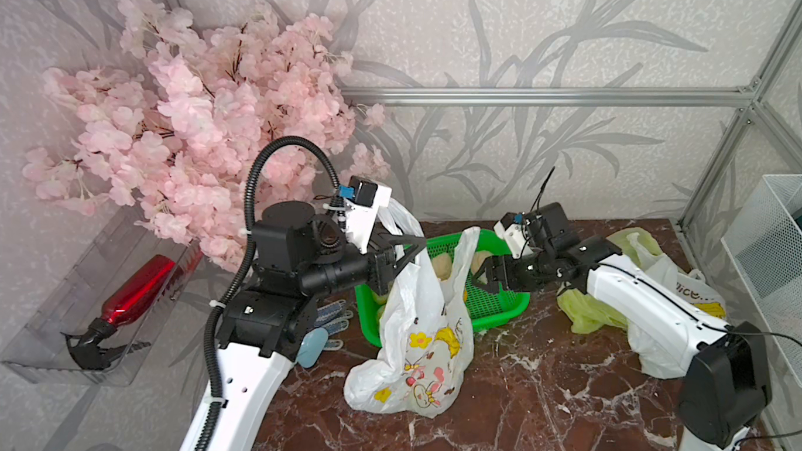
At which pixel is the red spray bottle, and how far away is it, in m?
(92, 351), 0.597 m
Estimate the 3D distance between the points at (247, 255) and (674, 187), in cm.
110.4
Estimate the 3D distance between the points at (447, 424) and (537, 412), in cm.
18.7
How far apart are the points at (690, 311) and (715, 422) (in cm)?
12.7
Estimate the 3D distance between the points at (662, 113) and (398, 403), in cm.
88.5
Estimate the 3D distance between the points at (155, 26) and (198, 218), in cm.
31.0
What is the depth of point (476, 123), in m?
1.043
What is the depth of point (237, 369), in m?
0.432
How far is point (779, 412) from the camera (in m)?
0.922
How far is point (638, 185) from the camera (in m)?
1.195
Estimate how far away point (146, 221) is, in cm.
57.6
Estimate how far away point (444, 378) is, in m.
0.807
